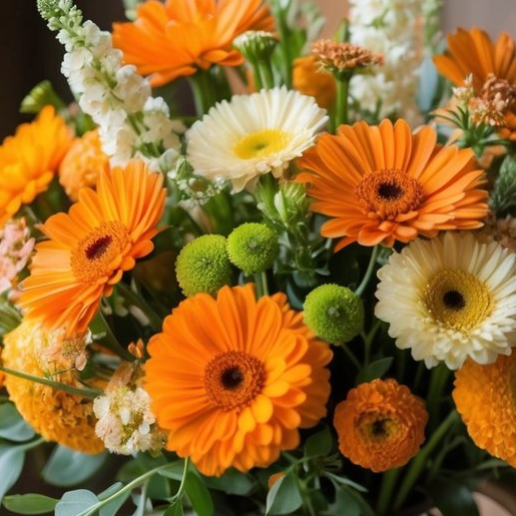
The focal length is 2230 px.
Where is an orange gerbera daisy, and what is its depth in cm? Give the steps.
Position in the image: (393, 184)
Opposite edges: (298, 177), (485, 194)
Apparent size = √((485 - 298)² + (194 - 177)²) = 188 px
Physical size ≈ 9.1 cm
Distance = focal length · physical size / apparent size = 2230 · 9.1 / 188 = 107.9 cm
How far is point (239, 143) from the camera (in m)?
1.112
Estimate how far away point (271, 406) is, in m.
1.057
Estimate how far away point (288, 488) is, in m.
1.111
